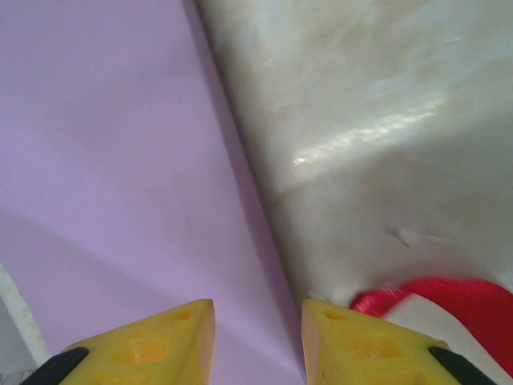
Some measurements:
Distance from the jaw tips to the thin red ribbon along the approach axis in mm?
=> 6 mm.
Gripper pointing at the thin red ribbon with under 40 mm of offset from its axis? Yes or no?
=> No.
